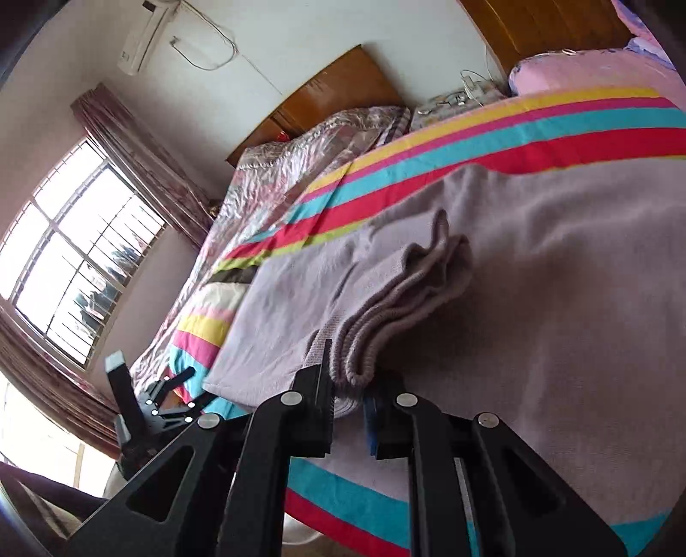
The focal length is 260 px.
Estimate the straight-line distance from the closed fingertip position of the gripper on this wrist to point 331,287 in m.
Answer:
0.115

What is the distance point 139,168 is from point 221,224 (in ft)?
3.739

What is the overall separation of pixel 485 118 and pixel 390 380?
42.8 cm

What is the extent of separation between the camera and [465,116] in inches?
13.96

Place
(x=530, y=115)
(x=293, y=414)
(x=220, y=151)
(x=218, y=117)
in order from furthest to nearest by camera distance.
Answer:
1. (x=220, y=151)
2. (x=218, y=117)
3. (x=530, y=115)
4. (x=293, y=414)

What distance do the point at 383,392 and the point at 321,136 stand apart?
1.485 metres

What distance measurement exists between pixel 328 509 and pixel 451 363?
14.3 centimetres

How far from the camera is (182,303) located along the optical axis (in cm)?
137.0

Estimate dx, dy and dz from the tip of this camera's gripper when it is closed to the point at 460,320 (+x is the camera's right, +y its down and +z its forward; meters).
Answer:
(0.074, -0.013, 0.029)

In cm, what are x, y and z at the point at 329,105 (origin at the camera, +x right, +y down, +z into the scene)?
(-9.7, -112.1, 138.0)

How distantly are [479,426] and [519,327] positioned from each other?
96 mm

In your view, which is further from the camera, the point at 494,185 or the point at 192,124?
the point at 192,124

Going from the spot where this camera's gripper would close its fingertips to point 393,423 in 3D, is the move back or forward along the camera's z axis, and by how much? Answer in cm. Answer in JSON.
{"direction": "back", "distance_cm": 5.7}

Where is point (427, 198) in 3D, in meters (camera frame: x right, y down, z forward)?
(0.084, -0.086, 0.248)

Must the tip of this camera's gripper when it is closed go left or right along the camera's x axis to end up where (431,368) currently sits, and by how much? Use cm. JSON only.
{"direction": "right", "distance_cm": 5.3}

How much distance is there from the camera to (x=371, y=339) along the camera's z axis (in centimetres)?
10.9

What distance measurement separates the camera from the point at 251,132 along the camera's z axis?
1704mm

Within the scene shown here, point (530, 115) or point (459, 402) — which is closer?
point (459, 402)

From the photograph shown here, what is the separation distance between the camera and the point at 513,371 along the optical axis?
0.121 meters

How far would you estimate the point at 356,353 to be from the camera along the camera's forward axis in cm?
10.4

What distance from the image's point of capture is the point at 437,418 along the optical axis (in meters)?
0.068

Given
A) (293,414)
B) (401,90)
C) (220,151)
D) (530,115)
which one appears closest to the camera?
(293,414)

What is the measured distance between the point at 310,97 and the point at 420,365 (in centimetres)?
174.0

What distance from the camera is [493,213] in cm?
19.4

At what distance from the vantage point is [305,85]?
1.288m

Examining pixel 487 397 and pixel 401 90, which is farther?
pixel 401 90

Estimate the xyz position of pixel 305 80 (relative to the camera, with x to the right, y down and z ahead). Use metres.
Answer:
(-0.251, -1.296, 1.299)
